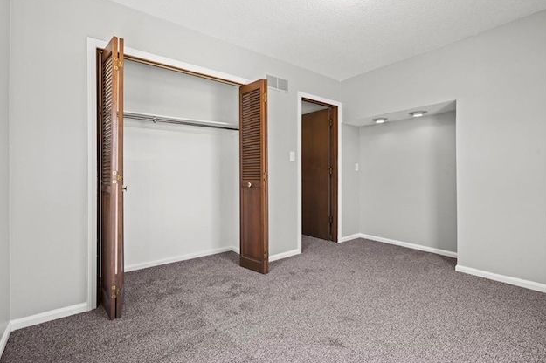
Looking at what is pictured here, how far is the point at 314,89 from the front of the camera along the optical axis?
4235 mm

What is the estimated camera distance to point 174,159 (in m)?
3.63

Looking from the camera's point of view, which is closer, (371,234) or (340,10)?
(340,10)

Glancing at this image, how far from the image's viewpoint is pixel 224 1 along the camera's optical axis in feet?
8.33

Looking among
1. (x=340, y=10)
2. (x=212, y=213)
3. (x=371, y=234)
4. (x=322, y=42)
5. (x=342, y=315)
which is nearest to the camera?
(x=342, y=315)

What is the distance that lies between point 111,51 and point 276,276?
2559 mm

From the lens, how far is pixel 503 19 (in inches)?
113

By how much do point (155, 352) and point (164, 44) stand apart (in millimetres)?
2682

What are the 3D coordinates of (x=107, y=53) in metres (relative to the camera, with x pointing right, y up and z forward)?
(-1.33, 1.03, 2.28)

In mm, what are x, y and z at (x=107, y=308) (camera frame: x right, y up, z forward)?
(-1288, -991, 2221)

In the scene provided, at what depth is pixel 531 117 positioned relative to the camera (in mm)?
2792

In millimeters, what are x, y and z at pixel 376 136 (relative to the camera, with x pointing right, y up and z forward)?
(1704, 745, 4742)

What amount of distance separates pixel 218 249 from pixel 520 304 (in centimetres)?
328

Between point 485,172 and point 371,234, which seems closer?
point 485,172

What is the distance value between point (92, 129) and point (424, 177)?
13.5 feet

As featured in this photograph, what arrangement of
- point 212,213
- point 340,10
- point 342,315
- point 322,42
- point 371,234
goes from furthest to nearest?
1. point 371,234
2. point 212,213
3. point 322,42
4. point 340,10
5. point 342,315

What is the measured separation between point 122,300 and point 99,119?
5.08 feet

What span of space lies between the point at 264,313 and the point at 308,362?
65 centimetres

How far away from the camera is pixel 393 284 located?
284 centimetres

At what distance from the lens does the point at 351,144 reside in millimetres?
4833

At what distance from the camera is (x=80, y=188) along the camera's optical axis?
2328 millimetres

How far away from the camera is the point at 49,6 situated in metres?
2.20

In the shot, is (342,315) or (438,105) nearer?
(342,315)
